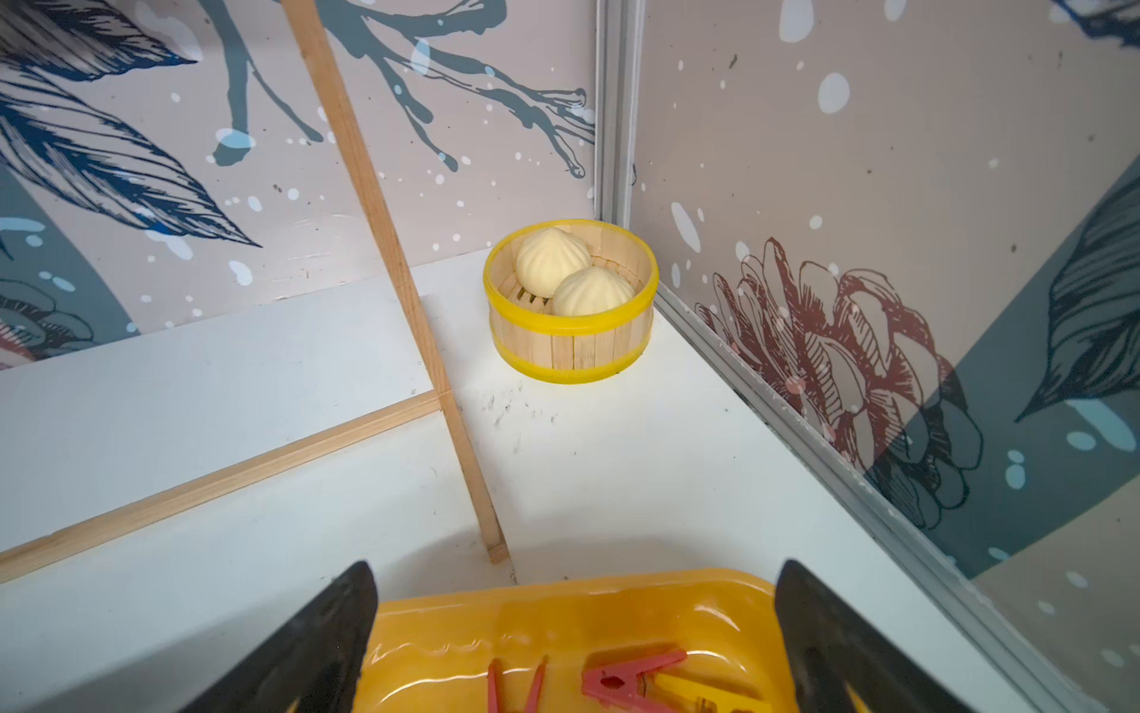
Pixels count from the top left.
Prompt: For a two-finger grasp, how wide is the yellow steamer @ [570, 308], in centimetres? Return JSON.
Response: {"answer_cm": 13.7}

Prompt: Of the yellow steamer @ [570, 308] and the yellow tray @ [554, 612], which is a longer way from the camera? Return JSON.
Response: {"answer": "yellow steamer"}

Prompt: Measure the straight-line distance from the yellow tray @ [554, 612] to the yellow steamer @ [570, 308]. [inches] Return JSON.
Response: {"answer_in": 8.2}

